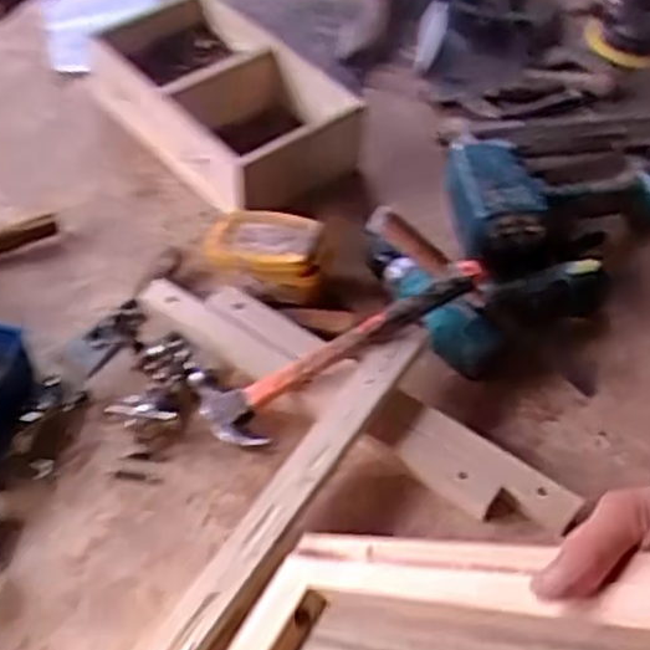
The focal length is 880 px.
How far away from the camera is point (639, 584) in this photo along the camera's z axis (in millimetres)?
377

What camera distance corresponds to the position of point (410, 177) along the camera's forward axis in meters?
1.01

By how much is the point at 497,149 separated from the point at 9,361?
0.54m

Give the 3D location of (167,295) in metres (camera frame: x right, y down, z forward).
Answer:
(-0.152, -0.028, 0.842)

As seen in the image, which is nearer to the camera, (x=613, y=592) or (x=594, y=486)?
(x=613, y=592)

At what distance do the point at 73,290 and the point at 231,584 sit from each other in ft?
1.25

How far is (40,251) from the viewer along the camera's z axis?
0.90m

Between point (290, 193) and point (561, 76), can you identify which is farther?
point (561, 76)

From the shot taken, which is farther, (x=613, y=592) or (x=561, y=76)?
(x=561, y=76)

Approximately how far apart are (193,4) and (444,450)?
0.63 metres

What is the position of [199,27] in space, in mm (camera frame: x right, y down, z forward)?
(-151, -354, 1069)

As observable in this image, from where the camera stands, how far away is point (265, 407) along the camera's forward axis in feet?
2.53

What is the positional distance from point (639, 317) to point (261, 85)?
505mm

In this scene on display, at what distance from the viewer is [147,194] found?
3.260 ft

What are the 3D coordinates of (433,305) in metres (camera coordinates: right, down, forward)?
(0.091, -0.016, 0.747)

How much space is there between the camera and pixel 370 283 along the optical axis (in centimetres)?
88.8

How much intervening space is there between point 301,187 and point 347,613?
1.794 ft

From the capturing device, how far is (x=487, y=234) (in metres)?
0.84

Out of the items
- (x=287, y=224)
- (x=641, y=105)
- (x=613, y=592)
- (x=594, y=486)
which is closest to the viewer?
(x=613, y=592)

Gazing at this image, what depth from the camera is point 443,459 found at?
718mm

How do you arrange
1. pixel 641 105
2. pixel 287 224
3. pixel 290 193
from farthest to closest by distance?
1. pixel 641 105
2. pixel 290 193
3. pixel 287 224

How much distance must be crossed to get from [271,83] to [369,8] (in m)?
0.23

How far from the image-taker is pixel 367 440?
2.429 ft
